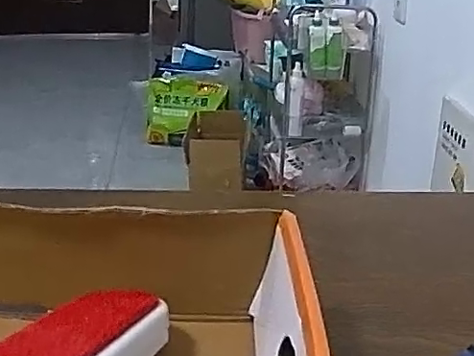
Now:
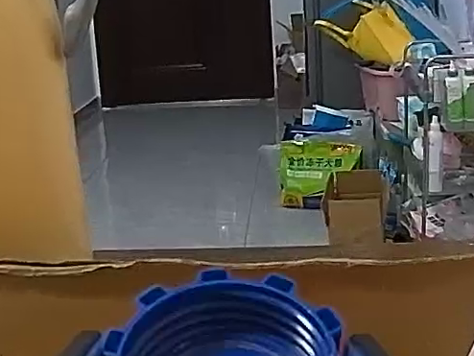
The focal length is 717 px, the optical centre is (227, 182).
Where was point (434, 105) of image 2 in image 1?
[297, 51]
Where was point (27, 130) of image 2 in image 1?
out of view
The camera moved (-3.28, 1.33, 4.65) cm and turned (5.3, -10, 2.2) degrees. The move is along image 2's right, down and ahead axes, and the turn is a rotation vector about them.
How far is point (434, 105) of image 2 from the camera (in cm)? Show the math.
In image 1: (297, 51)
Lens distortion: too large to triangulate
Estimated depth ≈ 187.6 cm
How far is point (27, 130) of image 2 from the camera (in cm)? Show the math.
In image 1: out of view, so can't triangulate
Estimated depth ≈ 40.4 cm
